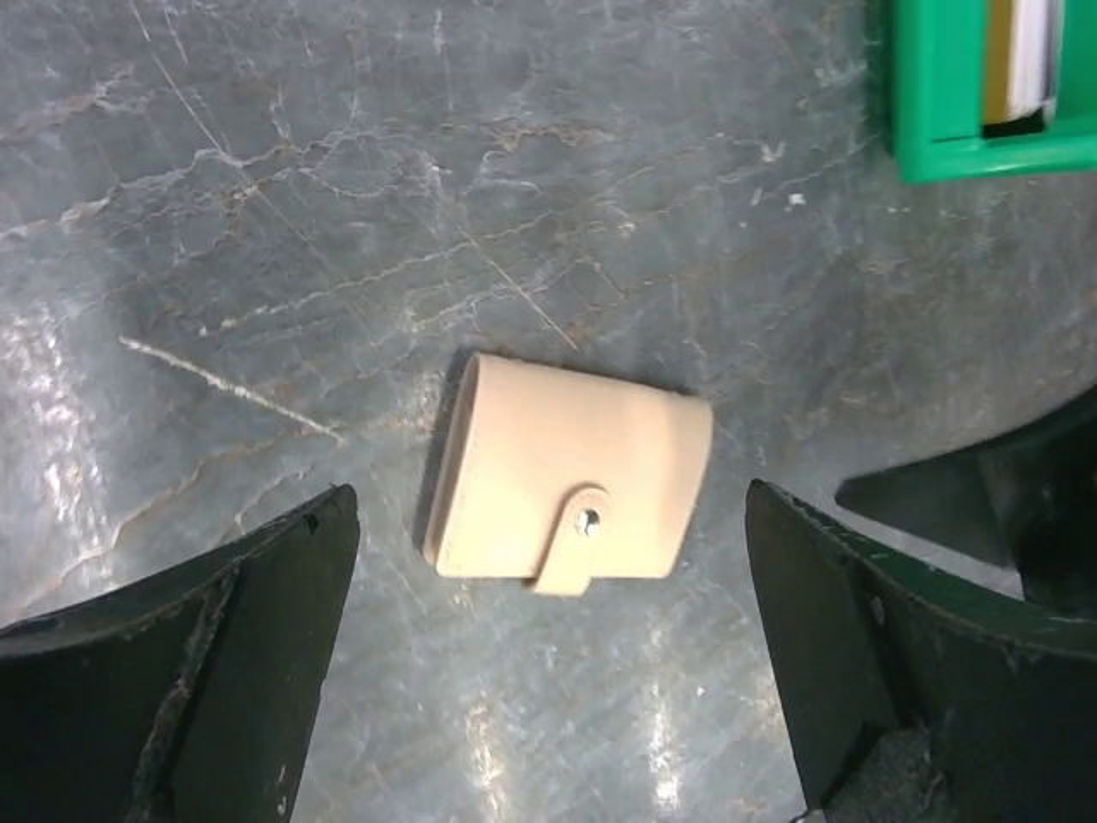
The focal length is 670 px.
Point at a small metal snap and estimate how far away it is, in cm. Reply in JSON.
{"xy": [588, 518], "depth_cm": 24.8}
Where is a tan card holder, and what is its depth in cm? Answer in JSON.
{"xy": [569, 480], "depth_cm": 24.3}
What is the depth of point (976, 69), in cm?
25.7
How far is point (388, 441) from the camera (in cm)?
22.5
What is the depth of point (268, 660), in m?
0.10
